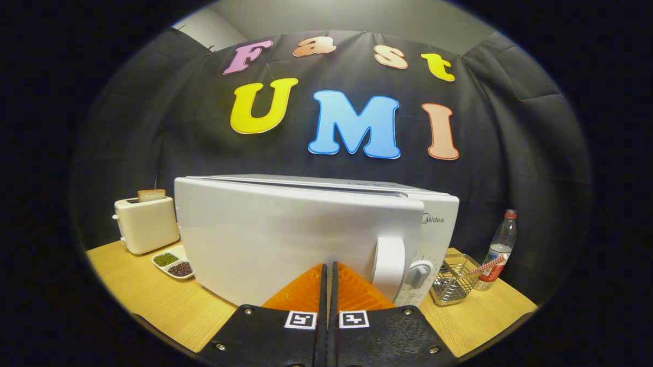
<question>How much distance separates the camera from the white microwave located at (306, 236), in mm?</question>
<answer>140</answer>
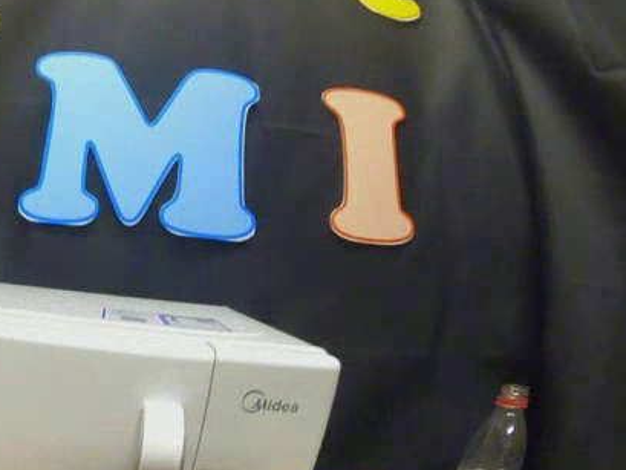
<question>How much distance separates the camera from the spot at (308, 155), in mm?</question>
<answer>784</answer>
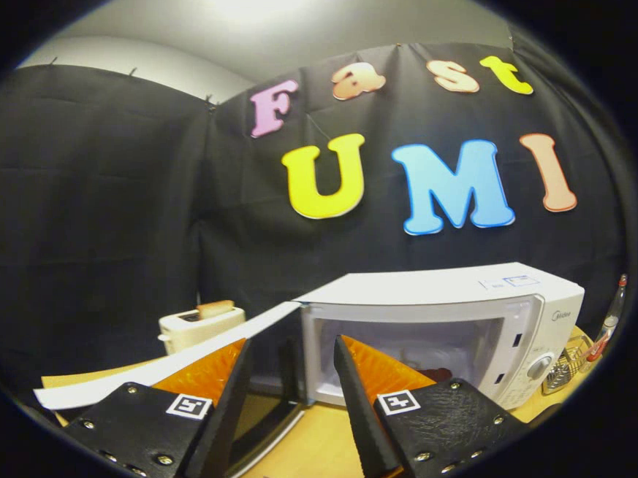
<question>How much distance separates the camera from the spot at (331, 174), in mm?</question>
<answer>764</answer>
